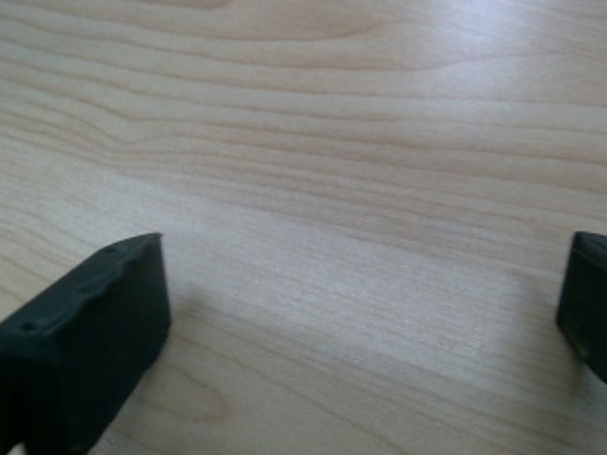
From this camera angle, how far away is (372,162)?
0.382ft

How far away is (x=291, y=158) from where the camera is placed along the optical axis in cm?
11.9

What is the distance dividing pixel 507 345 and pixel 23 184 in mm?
135

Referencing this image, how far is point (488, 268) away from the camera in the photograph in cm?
10.1

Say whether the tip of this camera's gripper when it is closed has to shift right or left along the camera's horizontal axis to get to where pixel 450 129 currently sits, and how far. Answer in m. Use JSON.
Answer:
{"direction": "right", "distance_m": 0.028}

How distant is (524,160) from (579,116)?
0.025 metres

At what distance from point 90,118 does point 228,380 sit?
91 millimetres

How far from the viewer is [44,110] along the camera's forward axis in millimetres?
132

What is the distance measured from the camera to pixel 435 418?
87mm

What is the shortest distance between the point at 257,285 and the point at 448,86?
0.279ft

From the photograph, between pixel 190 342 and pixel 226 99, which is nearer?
pixel 190 342

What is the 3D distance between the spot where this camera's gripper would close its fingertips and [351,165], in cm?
2.4

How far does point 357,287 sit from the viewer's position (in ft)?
0.332

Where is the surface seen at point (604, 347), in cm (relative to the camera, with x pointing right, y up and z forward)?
(5.5, -2.2, 7.1)

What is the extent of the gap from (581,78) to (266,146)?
0.102m

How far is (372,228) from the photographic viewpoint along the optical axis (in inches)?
4.24

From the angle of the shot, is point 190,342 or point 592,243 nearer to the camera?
point 592,243

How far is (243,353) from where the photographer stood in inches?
3.80

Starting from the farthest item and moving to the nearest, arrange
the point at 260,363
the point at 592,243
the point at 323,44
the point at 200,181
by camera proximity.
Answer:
the point at 323,44, the point at 200,181, the point at 260,363, the point at 592,243

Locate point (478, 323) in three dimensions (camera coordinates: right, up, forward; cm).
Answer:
(4.2, -2.3, 9.5)

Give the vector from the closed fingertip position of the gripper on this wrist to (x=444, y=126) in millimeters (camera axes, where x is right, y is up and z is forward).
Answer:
(26, 37, 9)

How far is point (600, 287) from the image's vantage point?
0.071 meters

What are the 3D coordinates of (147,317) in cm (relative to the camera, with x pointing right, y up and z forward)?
(-2.9, -1.7, 8.0)

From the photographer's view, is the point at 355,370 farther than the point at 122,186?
No

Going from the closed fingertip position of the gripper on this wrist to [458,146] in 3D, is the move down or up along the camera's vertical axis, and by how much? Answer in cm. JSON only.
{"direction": "up", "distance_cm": 3.0}

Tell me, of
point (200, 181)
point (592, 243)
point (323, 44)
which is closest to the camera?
point (592, 243)

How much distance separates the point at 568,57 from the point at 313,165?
92mm
